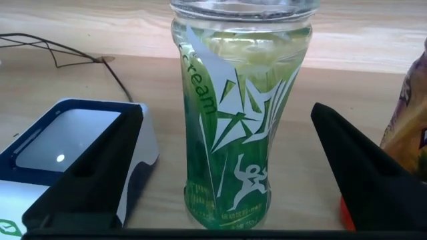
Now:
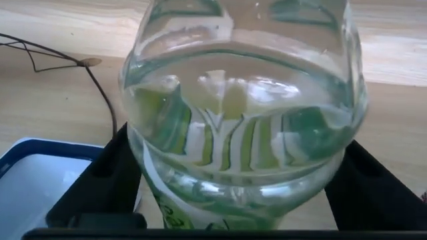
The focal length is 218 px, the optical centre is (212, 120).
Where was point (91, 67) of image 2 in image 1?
[108, 62]
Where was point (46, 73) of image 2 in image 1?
[67, 68]
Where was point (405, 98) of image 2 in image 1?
[395, 82]
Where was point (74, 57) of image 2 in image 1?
[91, 55]
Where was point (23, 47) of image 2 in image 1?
[46, 46]
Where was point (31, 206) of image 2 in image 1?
[75, 142]
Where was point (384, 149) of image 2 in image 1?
[374, 121]
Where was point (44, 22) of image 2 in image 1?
[65, 25]
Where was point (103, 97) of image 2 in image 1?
[119, 86]
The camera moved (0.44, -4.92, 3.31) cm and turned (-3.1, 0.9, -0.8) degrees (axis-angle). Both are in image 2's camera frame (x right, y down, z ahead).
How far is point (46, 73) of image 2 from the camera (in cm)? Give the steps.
Match in image 1: (67, 68)
Lens distortion: small
With the camera's turn undone = (67, 68) rotated by (3.1, -0.9, 0.8) degrees = (61, 53)
Parallax in y = 53 − 73 = -20 px
Pixels from centre = 53 − 120 = -67 px
Depth = (focal length × move down − pixels from centre × move ahead) ÷ parallax = (218 × (-4.92) − (-67) × 3.31) ÷ (-20) = (-1072.56 − (-221.77)) ÷ (-20) = -850.79 ÷ (-20) = 42.5 cm
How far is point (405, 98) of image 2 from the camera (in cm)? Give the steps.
Match in image 1: (395, 82)
Lens distortion: small
With the camera's turn undone = (395, 82) rotated by (3.1, -0.9, 0.8) degrees = (392, 73)
Parallax in y = 73 − 98 = -25 px
Pixels from centre = 73 − 120 = -47 px
Depth = (focal length × move down − pixels from centre × move ahead) ÷ parallax = (218 × (-4.92) − (-47) × 3.31) ÷ (-25) = (-1072.56 − (-155.57)) ÷ (-25) = -916.99 ÷ (-25) = 36.7 cm
